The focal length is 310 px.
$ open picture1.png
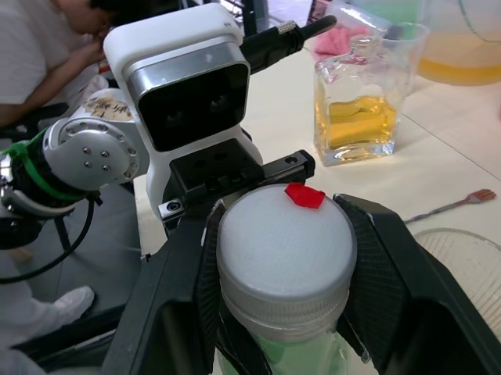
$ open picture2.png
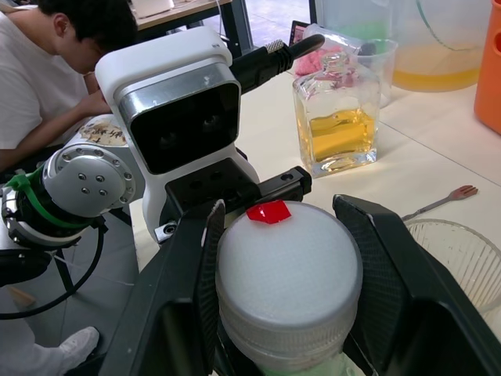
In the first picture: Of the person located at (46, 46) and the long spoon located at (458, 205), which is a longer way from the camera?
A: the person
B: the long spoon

A

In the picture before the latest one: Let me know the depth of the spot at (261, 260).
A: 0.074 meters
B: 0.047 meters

A

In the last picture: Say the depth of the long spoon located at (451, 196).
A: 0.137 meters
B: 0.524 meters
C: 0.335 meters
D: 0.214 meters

C

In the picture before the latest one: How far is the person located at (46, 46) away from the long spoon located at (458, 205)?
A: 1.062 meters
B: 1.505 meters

A

